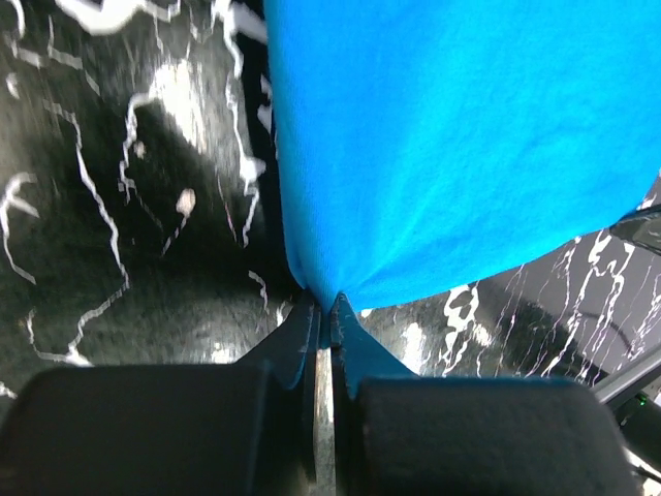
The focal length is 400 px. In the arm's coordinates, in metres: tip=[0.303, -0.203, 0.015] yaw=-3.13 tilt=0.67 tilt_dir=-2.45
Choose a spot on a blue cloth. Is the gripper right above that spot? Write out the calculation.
Blue cloth: at (460, 136)
Going straight down, the gripper lands at: (317, 295)
Gap right in the picture ≈ 0.046 m
Gap up in the picture ≈ 0.058 m
Picture right, in the arm's axes = (cos(yaw), sin(yaw)) = (cos(-3.13), sin(-3.13)) = (-1.000, -0.012)
Picture up, in the arm's axes = (-sin(yaw), cos(yaw)) = (0.012, -1.000)
Move = gap right × picture right + gap up × picture up = 0.046 × (-1.000, -0.012) + 0.058 × (0.012, -1.000) = (-0.045, -0.059) m
Goal = tip + move = (0.303, -0.203) + (-0.045, -0.059) = (0.258, -0.262) m
Distance to move = √((-0.045)² + (-0.059)²) = 0.074 m
Lined up (within 0.02 m)? 0.074 ≥ 0.02, so no
